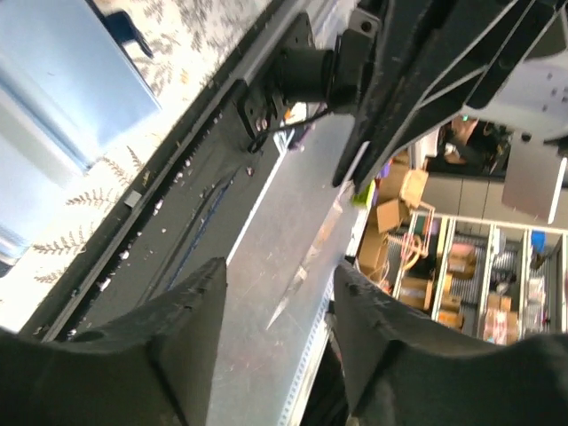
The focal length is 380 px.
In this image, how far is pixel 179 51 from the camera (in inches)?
12.62

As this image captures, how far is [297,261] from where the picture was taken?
601mm

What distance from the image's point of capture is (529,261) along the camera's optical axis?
12.460 ft

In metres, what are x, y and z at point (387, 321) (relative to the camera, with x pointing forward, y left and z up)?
(0.083, -0.023, -0.024)

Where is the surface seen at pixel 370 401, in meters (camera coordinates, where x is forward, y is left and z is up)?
(0.083, -0.019, -0.042)

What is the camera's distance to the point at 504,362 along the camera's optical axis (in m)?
0.039

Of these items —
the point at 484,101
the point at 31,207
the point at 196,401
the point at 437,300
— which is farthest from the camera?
the point at 437,300

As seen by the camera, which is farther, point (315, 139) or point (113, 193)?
point (315, 139)

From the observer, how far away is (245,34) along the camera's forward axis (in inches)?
15.86

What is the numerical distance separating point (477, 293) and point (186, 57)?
410.3 cm

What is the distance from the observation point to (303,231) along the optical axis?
1.985ft

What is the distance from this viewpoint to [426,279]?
3.950m

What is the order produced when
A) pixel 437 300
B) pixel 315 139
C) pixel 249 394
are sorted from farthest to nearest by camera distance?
pixel 437 300
pixel 315 139
pixel 249 394

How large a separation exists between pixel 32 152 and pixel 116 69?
69 millimetres

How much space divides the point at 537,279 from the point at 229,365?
4.151 metres

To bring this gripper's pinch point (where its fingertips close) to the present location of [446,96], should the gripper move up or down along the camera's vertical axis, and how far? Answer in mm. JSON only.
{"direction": "up", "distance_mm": 72}

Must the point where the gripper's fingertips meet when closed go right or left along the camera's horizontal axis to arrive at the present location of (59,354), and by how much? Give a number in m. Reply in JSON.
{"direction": "left", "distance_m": 0.023}

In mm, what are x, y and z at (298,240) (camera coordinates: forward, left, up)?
(595, -23, -43)

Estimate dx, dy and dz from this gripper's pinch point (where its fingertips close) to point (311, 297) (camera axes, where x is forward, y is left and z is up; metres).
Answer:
(0.535, -0.053, -0.132)

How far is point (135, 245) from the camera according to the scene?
30.4 centimetres

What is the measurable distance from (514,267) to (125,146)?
4.358 metres

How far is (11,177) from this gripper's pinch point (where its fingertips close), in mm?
159

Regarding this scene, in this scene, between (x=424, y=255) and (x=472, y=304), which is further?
(x=424, y=255)

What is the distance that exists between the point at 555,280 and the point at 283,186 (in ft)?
13.594

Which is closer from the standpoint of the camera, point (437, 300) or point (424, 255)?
point (437, 300)

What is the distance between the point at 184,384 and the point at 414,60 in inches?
4.71

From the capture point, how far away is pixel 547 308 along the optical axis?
11.645 feet
